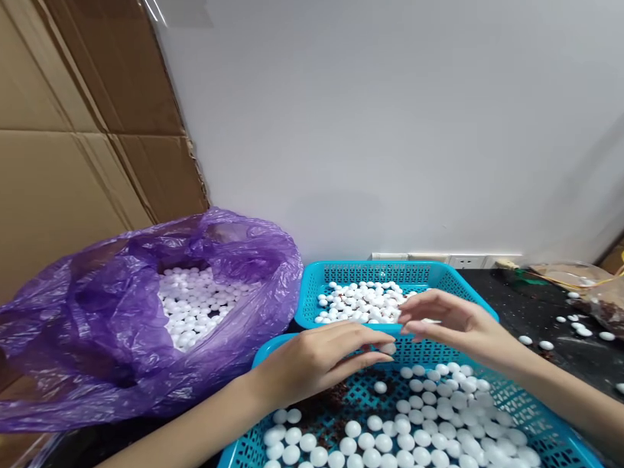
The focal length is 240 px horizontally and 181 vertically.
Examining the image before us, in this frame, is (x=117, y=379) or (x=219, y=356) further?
(x=117, y=379)

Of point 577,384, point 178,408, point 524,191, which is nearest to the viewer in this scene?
point 577,384

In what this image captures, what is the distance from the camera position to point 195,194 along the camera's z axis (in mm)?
473

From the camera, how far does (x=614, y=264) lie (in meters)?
0.472

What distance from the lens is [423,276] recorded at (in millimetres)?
471

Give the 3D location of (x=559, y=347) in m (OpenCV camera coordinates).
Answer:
(0.362, 0.221, 0.303)

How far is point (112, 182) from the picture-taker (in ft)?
1.482

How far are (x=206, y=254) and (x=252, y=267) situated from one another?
0.264 feet

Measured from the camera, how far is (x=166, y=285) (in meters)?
0.466

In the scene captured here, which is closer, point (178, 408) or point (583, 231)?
point (178, 408)

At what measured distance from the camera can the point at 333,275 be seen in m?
0.483

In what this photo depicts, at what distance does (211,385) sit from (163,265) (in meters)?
0.315

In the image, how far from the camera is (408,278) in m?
0.473

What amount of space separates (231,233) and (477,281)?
53.9cm

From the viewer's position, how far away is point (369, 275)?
48.0 cm

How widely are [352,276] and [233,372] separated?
286mm

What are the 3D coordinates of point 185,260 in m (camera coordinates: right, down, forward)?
(-0.234, 0.069, 0.486)

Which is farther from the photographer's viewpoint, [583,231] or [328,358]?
[583,231]

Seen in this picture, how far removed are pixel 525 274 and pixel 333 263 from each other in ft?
1.352

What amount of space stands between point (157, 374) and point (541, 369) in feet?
1.167

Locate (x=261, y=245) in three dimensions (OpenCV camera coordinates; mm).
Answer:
(-75, 25, 389)

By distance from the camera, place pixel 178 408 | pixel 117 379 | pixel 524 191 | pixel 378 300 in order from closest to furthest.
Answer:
1. pixel 178 408
2. pixel 117 379
3. pixel 378 300
4. pixel 524 191

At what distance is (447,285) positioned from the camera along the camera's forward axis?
1.377ft
